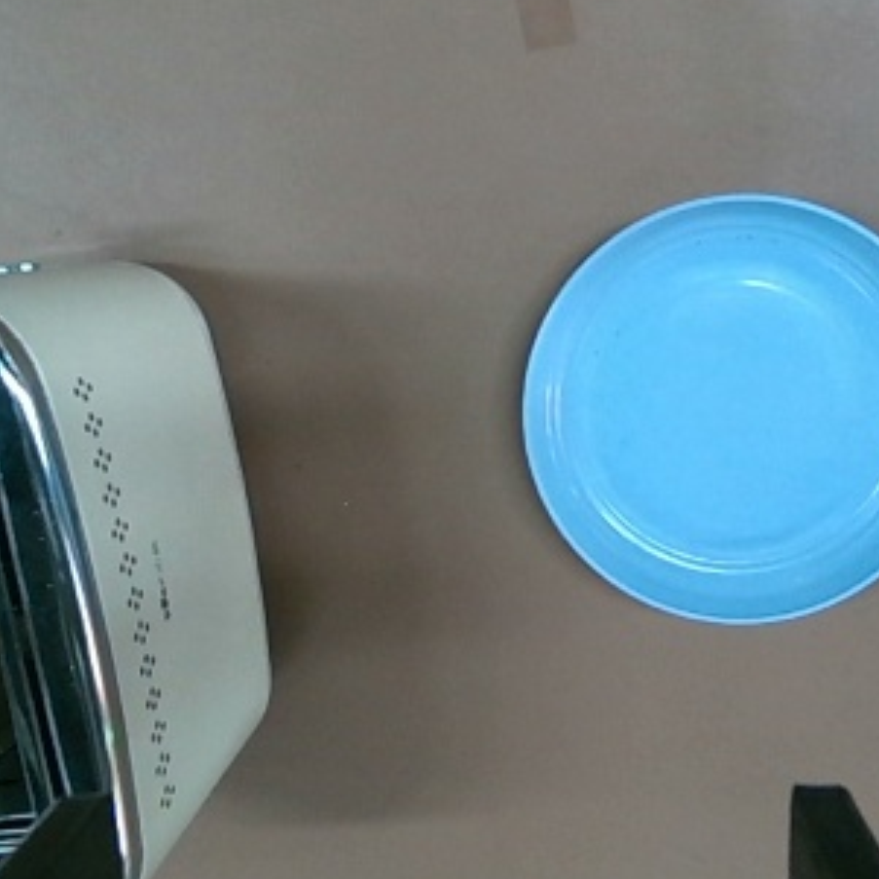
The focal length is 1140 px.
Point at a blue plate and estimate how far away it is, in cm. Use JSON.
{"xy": [743, 372], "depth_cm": 52.4}
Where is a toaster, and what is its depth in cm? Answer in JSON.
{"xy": [16, 433], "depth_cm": 37.3}
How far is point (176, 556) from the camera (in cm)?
45.5
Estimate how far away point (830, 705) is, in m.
0.56
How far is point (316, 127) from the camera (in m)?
0.53
